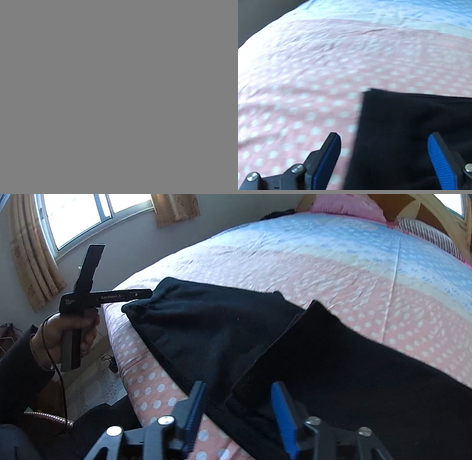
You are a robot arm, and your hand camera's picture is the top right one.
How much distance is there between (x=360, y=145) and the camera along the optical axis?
0.139 metres

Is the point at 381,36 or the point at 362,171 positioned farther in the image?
the point at 381,36

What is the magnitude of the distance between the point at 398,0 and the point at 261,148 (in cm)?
61.3

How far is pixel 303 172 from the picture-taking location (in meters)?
0.072

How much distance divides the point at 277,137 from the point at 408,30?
325 mm

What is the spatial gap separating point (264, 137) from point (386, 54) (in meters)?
0.220

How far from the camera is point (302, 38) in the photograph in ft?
1.038

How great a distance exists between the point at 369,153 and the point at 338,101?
8.4cm

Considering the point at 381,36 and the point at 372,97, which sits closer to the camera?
the point at 372,97

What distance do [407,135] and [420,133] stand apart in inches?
0.57

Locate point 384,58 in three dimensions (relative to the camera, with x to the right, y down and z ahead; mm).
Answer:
(46, -59, 258)

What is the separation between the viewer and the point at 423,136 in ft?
0.469

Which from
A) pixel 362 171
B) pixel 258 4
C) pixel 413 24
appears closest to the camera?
pixel 362 171

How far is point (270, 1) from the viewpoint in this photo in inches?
44.86

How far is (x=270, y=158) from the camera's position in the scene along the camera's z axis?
0.149m

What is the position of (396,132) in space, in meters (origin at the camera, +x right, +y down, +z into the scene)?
(0.037, 0.034, 0.143)

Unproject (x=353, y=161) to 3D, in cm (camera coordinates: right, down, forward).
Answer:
(-0.2, 5.4, 12.9)

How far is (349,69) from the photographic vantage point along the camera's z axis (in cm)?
23.9

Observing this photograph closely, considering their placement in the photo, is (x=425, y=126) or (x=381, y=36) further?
(x=381, y=36)

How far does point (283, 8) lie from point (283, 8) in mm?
18

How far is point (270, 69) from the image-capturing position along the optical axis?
251 millimetres

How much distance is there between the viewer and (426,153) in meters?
0.131

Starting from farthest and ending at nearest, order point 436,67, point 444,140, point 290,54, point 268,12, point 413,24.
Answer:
1. point 268,12
2. point 413,24
3. point 290,54
4. point 436,67
5. point 444,140
